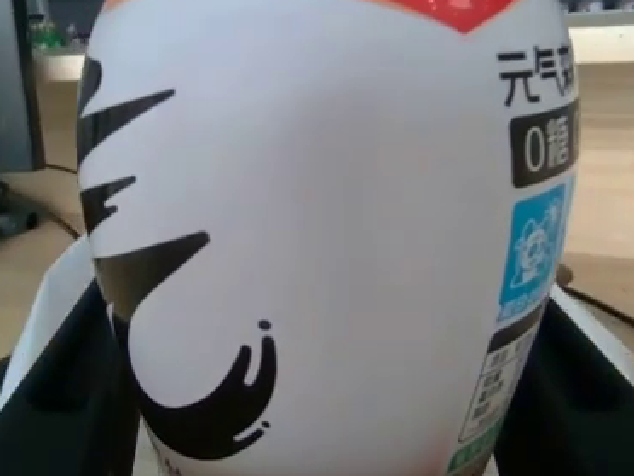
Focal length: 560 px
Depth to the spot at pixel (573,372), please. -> I'd estimate 9.0 cm.
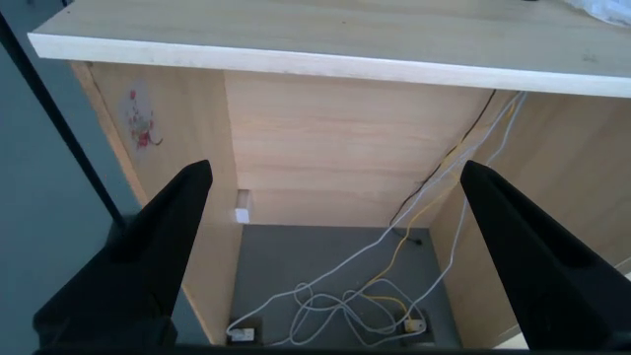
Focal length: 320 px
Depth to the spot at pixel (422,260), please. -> I'd estimate 130.4 cm.
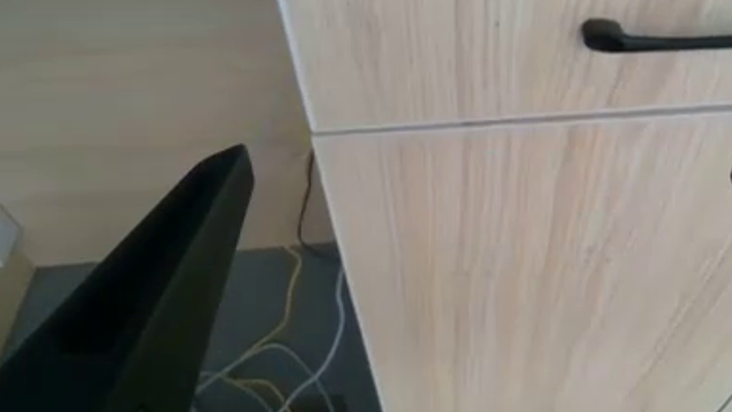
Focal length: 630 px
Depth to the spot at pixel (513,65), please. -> I'd estimate 34.1 cm.
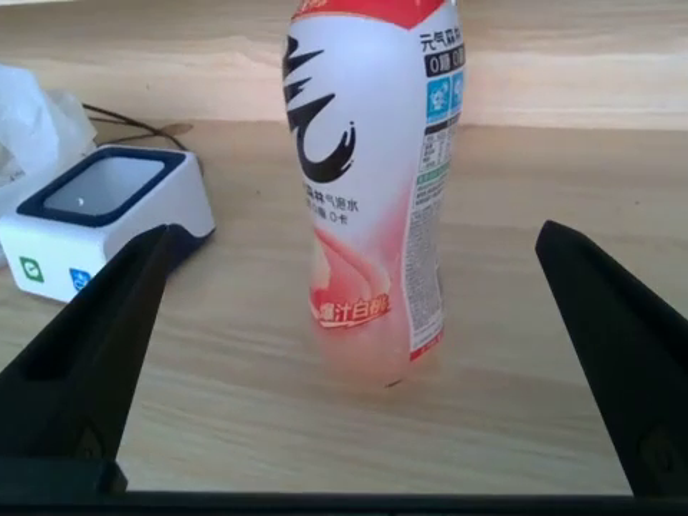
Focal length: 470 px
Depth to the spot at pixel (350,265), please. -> I'd estimate 19.5 cm.
